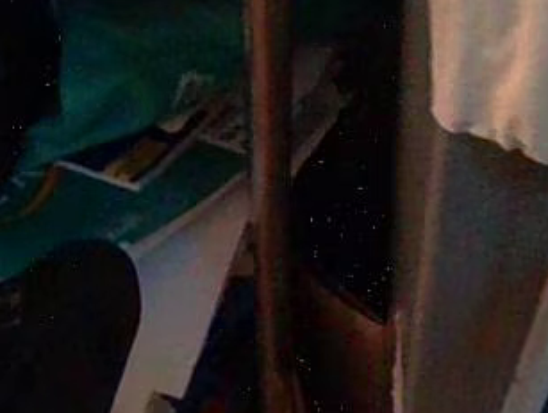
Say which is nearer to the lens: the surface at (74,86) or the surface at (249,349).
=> The surface at (74,86) sits closer.
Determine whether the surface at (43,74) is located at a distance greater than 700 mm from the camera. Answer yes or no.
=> No
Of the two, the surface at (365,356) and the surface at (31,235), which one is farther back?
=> Looks like the surface at (365,356).
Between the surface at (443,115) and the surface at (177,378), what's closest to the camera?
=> The surface at (443,115) sits closer.
